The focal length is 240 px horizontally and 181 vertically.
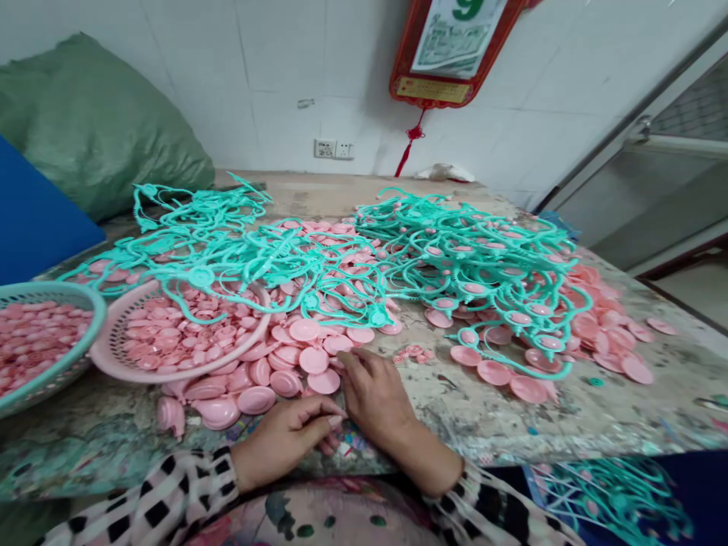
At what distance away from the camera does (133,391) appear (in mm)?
289

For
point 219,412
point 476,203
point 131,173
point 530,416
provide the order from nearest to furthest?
point 219,412, point 530,416, point 131,173, point 476,203

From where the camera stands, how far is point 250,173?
1012 millimetres

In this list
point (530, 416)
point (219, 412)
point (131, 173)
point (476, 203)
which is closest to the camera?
point (219, 412)

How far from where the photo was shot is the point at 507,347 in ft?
1.477

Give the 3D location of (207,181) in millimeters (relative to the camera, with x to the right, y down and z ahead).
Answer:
(-498, -389, 695)

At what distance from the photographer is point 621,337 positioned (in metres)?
0.509

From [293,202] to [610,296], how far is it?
89.2 cm

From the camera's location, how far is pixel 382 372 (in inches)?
12.34

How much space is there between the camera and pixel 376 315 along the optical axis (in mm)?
419

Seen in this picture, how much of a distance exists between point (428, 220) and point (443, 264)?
161mm

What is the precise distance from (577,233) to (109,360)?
1.855 meters

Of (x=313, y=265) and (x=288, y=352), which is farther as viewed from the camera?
(x=313, y=265)

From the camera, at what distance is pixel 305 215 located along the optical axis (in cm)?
72.4

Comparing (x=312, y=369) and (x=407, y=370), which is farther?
(x=407, y=370)

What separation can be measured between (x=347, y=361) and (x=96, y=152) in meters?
0.729

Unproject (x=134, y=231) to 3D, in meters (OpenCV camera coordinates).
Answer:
(-0.591, -0.144, 0.536)

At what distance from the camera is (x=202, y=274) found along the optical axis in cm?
28.8

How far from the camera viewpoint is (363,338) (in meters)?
0.392

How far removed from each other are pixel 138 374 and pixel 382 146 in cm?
120.4

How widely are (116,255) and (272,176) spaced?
767 millimetres

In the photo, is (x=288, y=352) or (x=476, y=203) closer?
(x=288, y=352)

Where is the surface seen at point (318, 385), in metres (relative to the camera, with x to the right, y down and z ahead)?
(-0.062, 0.200, 0.316)
